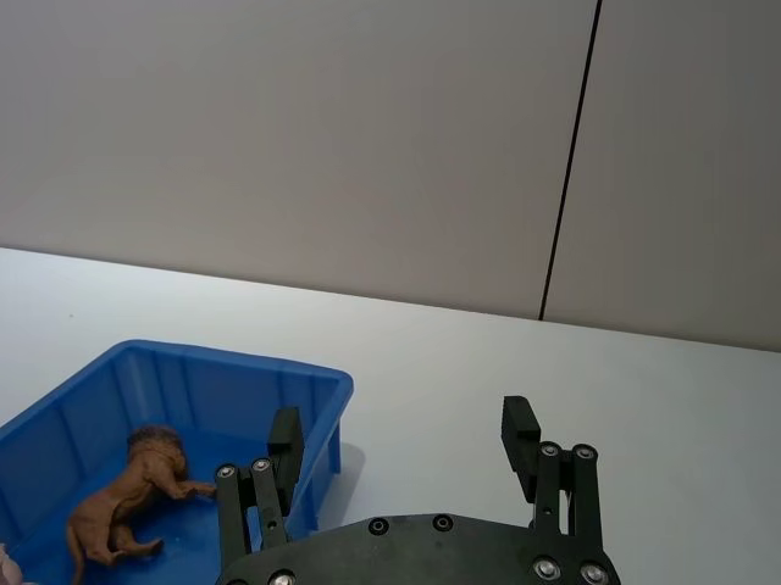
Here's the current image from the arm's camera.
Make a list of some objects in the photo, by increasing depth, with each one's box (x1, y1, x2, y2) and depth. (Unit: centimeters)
brown lion figurine: [66, 425, 216, 585]; 29.5 cm
blue plastic bin: [0, 341, 353, 585]; 29.7 cm

